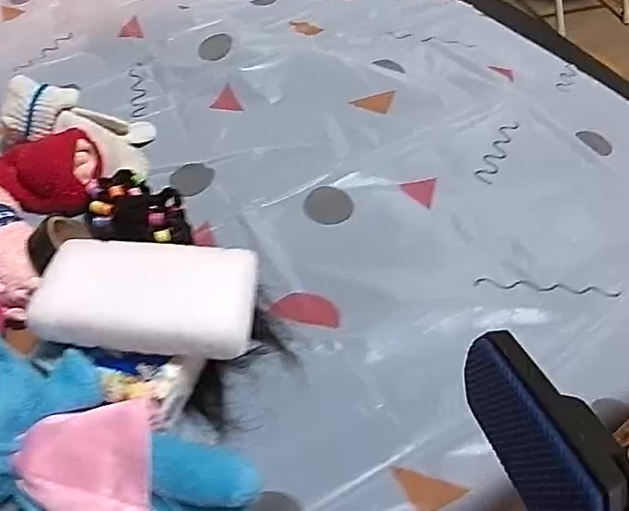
1. depth from camera for the white sponge at [143, 301]
A rough figure will do.
around 0.23 m
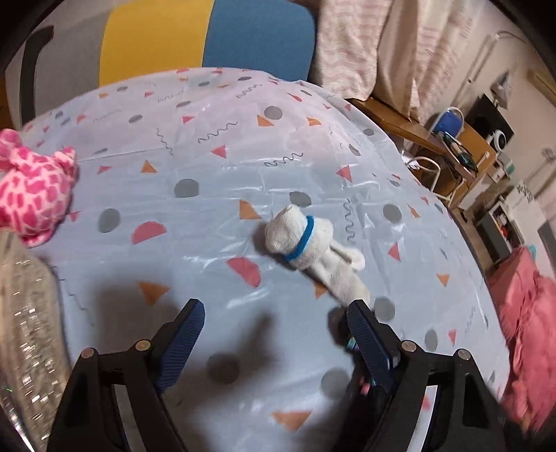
2. depth from camera for point [268, 162]
A rough figure will do.
around 0.28 m
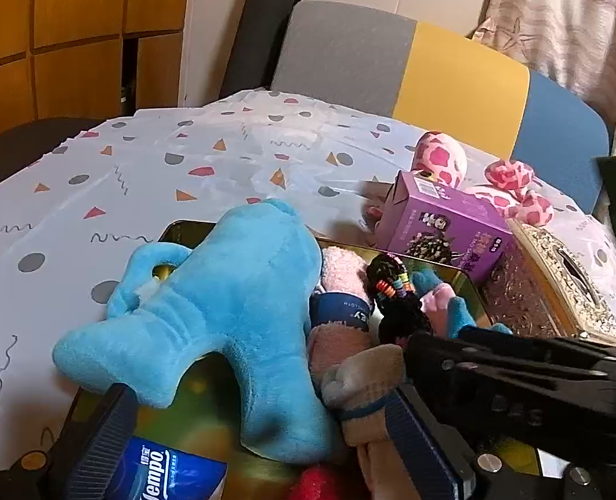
3. depth from camera for point [13, 318]
A rough figure will do.
around 0.22 m
